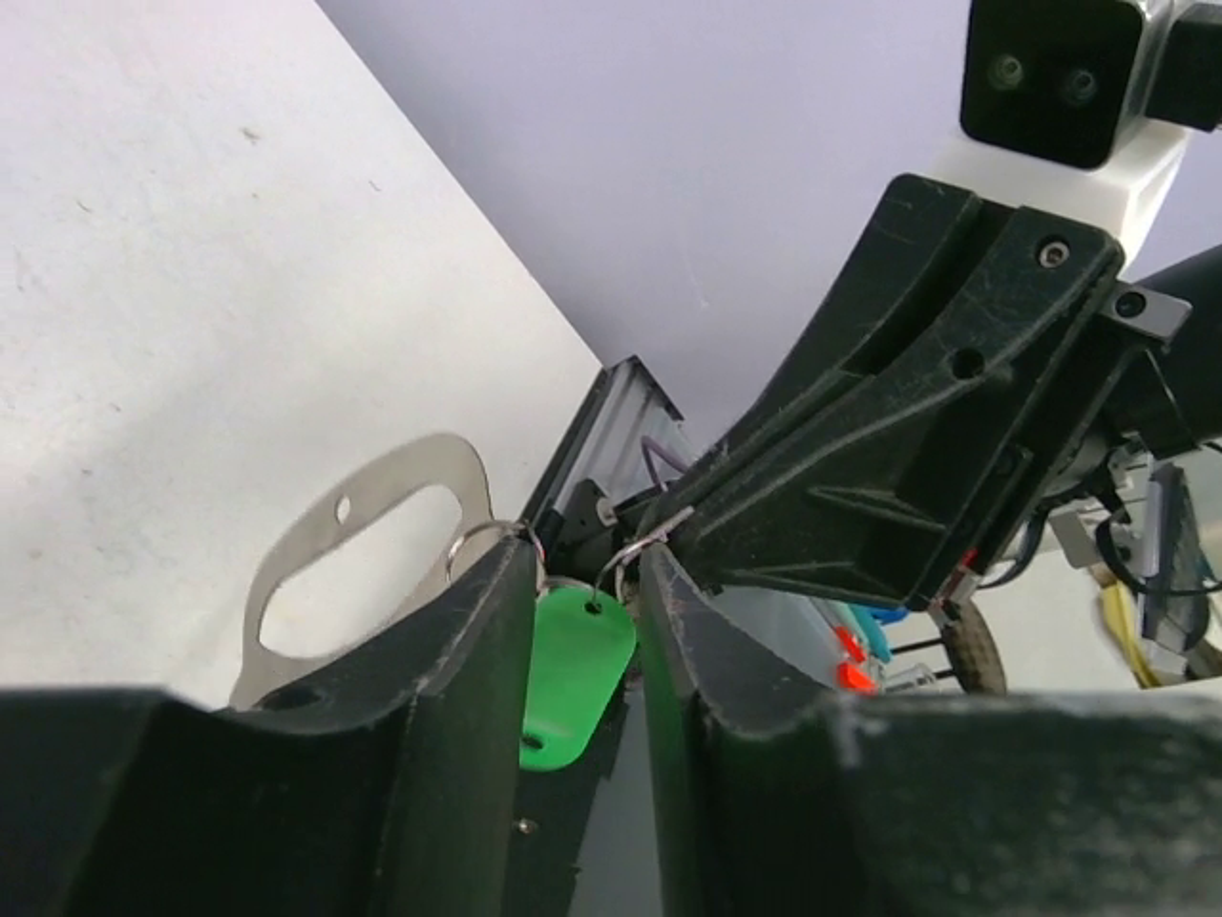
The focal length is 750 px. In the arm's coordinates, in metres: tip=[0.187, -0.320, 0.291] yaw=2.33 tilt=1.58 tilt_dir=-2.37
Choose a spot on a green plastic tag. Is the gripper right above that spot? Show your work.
Green plastic tag: at (573, 658)
Spot straight below the gripper: (55, 801)
Error right in the picture: about 0.028 m
Error up in the picture: about -0.004 m
Picture right, in the arm's axes = (cos(yaw), sin(yaw)) = (cos(2.33), sin(2.33)) = (-0.688, 0.725)
Picture up, in the arm's axes = (-sin(yaw), cos(yaw)) = (-0.725, -0.688)
Move = error right * picture right + error up * picture up = 0.028 * (-0.688, 0.725) + (-0.004) * (-0.725, -0.688) = (-0.016, 0.023) m
Target = tip + move = (0.187, -0.320) + (-0.016, 0.023) = (0.171, -0.297) m
Distance to move = sqrt((-0.016)^2 + 0.023^2) = 0.028 m
Lined up (within 0.02 m)? 0.028 >= 0.02, so no
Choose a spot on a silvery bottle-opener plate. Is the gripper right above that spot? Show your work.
Silvery bottle-opener plate: at (361, 554)
Spot straight below the gripper: (55, 801)
Error right in the picture: about 0.096 m
Error up in the picture: about 0.160 m
Picture right, in the arm's axes = (cos(yaw), sin(yaw)) = (cos(2.33), sin(2.33)) = (-0.688, 0.725)
Picture up, in the arm's axes = (-sin(yaw), cos(yaw)) = (-0.725, -0.688)
Move = error right * picture right + error up * picture up = 0.096 * (-0.688, 0.725) + 0.160 * (-0.725, -0.688) = (-0.182, -0.040) m
Target = tip + move = (0.187, -0.320) + (-0.182, -0.040) = (0.005, -0.360) m
Distance to move = sqrt((-0.182)^2 + (-0.040)^2) = 0.186 m
Lined up (within 0.02 m)? 0.186 >= 0.02, so no
